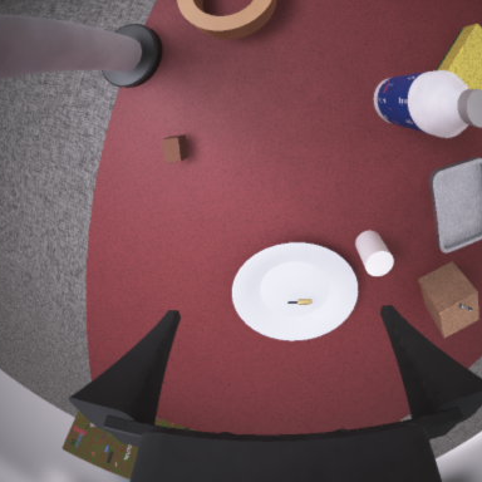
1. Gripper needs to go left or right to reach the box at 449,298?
Right
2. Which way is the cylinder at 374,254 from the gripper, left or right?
Right
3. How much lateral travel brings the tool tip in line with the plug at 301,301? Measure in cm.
3.8 cm to the right
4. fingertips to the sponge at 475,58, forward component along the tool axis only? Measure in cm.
21.7 cm
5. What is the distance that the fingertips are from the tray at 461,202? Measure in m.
0.383 m
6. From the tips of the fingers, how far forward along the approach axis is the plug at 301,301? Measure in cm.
24.0 cm
